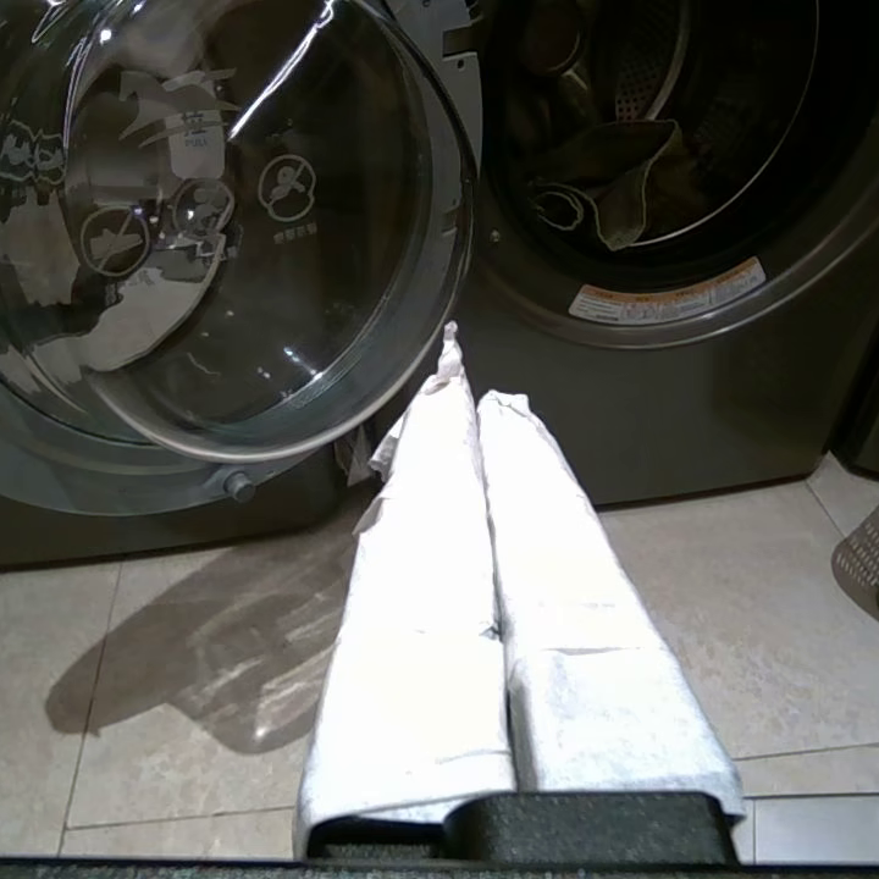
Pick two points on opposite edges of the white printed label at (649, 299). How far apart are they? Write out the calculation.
Real span ~ 24.5 cm
Edges: (569, 313), (764, 281)
Span in the image = sqrt((764 - 569)**2 + (313 - 281)**2) = 198 px
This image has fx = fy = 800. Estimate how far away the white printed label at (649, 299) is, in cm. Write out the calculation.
Depth = focal length * real span / span in the image = 800 * 24.5 / 198 = 99.0 cm
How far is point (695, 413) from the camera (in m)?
1.049
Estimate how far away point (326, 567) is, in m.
1.085
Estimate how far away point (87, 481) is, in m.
0.648
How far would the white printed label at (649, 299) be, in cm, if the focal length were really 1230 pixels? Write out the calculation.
Depth = focal length * real span / span in the image = 1230 * 24.5 / 198 = 152.2 cm
